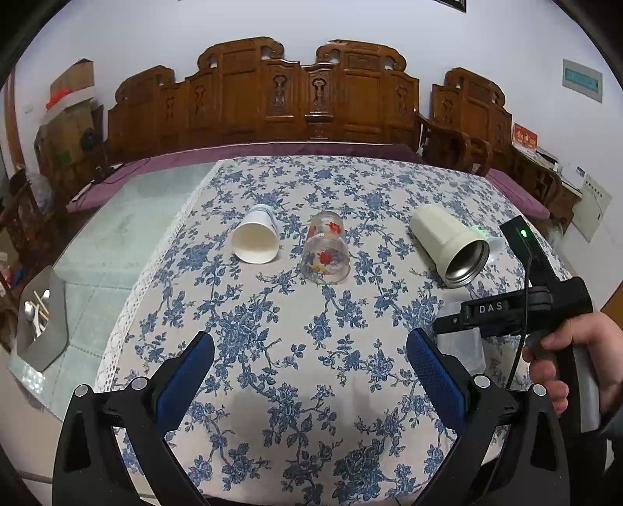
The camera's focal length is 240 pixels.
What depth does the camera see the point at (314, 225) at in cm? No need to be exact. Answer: 34 centimeters
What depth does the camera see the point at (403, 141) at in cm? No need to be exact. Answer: 122 centimeters
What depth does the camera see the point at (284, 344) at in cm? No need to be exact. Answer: 26 centimeters
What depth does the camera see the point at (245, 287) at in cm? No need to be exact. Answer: 32 centimeters
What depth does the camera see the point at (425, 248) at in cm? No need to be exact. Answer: 36 centimeters
